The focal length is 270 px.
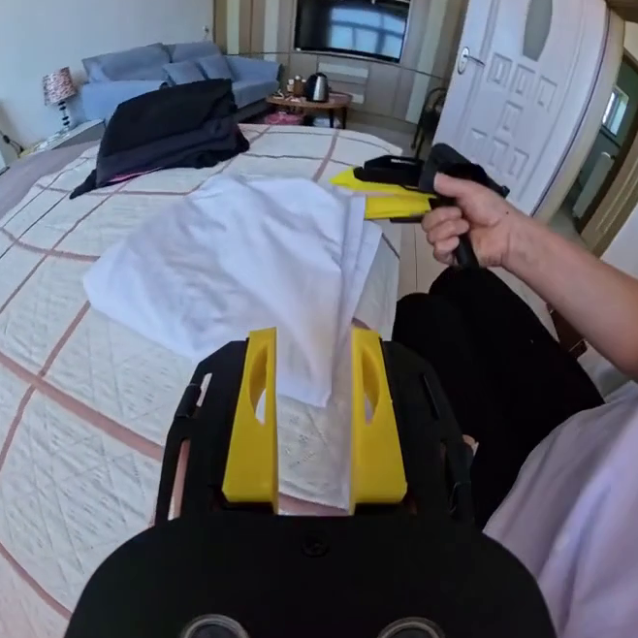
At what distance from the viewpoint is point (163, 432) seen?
0.557 ft

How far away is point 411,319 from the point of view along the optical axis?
0.37m

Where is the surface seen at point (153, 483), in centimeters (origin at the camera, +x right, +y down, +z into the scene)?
(-11.5, 11.4, 14.6)

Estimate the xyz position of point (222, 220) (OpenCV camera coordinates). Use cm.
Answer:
(-11.8, -12.3, 31.2)

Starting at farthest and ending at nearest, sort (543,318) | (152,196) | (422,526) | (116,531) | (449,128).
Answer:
(449,128) > (543,318) > (152,196) > (116,531) > (422,526)

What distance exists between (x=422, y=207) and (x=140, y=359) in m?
0.32

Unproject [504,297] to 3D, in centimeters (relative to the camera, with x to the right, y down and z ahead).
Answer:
(29.1, -3.8, 37.2)

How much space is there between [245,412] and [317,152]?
1.792ft

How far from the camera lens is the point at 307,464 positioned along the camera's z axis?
0.594 feet

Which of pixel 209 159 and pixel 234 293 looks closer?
pixel 234 293

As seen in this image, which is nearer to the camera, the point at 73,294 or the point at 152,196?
the point at 73,294

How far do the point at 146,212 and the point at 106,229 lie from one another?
0.225 ft

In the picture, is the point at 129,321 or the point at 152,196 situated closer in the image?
the point at 129,321

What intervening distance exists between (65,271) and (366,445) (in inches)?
16.31

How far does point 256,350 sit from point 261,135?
0.66 metres

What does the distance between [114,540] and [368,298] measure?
0.32m

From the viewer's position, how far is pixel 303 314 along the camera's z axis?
24.7 centimetres

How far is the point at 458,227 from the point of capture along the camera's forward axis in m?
0.25

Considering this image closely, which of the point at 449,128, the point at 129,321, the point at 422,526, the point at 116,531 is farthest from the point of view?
the point at 449,128

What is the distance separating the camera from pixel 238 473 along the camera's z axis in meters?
0.06

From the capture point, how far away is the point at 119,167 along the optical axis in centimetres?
40.2

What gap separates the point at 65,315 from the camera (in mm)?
223

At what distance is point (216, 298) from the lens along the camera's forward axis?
24.8cm
